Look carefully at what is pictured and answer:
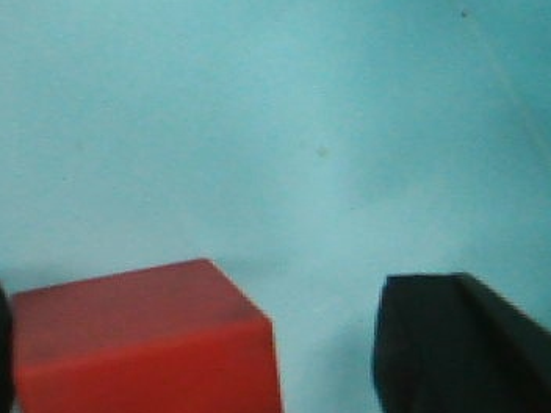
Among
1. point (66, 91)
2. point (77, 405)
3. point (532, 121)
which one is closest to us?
point (77, 405)

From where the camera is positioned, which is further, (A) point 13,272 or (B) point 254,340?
(A) point 13,272

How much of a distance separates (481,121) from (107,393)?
3.79 inches

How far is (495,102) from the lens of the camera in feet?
0.519

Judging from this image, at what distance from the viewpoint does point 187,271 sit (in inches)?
5.53

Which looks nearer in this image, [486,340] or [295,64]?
[486,340]

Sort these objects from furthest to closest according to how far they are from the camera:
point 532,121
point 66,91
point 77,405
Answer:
1. point 532,121
2. point 66,91
3. point 77,405

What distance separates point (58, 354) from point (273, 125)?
0.065 meters

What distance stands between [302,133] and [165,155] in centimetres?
2.8

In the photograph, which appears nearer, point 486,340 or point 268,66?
point 486,340

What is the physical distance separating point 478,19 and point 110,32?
69mm

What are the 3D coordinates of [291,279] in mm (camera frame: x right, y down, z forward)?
(3, 14, 157)

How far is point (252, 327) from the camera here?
0.109 meters

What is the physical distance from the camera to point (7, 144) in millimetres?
132

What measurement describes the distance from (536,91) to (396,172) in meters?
0.030

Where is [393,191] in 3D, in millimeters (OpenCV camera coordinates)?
(24, -3, 162)

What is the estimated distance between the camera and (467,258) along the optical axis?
6.70 inches

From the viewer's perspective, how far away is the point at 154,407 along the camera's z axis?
0.341 ft

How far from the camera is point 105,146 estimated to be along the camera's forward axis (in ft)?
0.455

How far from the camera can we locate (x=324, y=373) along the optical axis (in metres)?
0.163

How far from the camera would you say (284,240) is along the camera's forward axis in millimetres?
155

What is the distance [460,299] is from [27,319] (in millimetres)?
63

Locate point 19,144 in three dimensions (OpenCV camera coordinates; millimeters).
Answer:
(-45, -11, 133)
